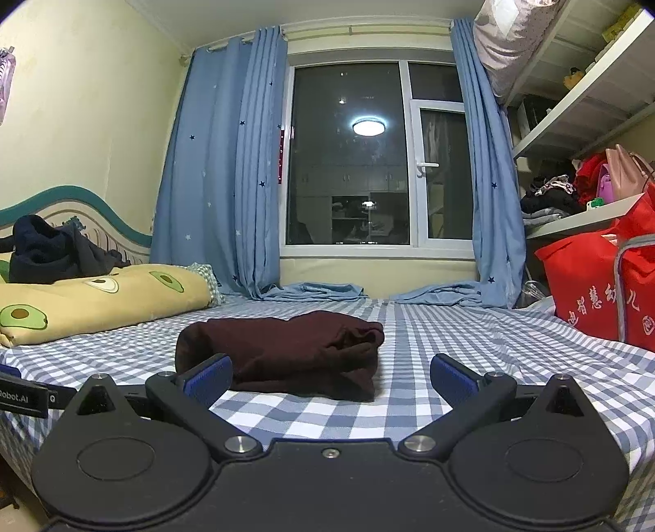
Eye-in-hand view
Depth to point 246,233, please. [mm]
1643 mm
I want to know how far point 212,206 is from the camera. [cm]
175.8 cm
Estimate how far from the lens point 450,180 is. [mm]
1739 mm
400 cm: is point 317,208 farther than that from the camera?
nope
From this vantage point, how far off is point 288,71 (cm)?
188.7 cm
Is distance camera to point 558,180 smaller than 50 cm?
nope
